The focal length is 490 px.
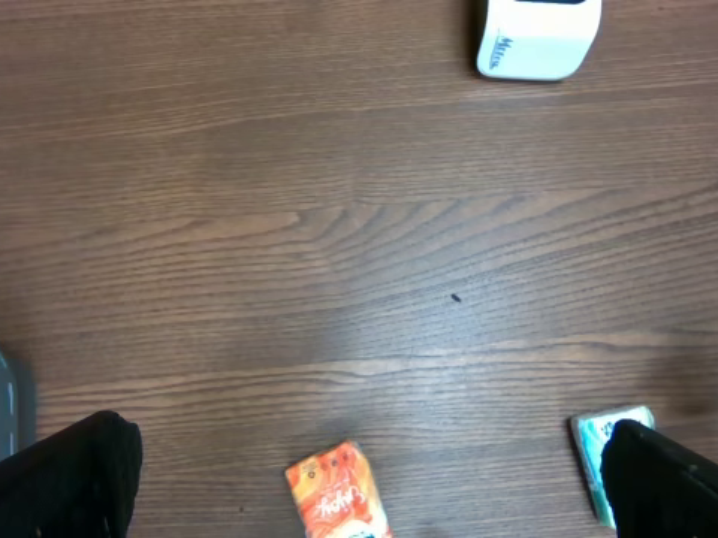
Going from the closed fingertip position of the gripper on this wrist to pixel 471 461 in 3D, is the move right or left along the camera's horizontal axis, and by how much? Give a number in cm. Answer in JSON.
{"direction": "right", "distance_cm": 8.2}

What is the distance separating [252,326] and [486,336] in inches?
7.12

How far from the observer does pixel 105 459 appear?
0.087m

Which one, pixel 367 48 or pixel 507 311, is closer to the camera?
pixel 507 311

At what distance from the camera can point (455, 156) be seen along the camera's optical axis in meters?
0.411

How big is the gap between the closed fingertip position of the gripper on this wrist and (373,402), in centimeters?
27.4

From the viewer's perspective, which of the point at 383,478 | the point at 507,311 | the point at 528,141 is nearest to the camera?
the point at 383,478

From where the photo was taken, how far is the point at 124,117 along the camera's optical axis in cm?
41.7

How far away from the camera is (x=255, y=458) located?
1.151 ft

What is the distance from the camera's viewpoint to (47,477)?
0.237 feet

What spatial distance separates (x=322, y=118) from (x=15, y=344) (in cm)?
29.9

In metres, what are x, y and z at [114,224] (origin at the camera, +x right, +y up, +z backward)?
(-0.197, 0.036, -0.393)

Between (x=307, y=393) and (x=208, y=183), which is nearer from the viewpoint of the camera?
(x=307, y=393)

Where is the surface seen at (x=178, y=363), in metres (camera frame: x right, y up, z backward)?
(-0.135, -0.071, -0.367)

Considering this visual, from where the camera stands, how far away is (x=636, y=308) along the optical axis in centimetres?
38.1

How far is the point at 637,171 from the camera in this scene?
41.0 centimetres

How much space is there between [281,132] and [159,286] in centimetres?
16.2

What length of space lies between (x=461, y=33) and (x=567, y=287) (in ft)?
0.815

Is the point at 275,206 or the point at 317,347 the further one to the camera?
the point at 275,206

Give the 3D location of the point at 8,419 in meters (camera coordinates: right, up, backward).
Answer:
(-0.221, -0.095, -0.306)

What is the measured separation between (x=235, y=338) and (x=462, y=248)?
19.2cm

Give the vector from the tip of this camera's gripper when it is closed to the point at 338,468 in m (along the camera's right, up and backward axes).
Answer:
(-0.014, -0.099, -0.229)

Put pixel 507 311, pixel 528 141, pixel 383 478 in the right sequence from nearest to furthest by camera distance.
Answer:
pixel 383 478, pixel 507 311, pixel 528 141

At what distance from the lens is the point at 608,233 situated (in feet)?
1.299

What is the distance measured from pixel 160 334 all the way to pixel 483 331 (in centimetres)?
24.8

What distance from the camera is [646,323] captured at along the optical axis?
1.240 ft

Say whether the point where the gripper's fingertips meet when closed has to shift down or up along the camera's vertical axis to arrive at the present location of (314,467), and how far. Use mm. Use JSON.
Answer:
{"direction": "down", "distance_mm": 99}
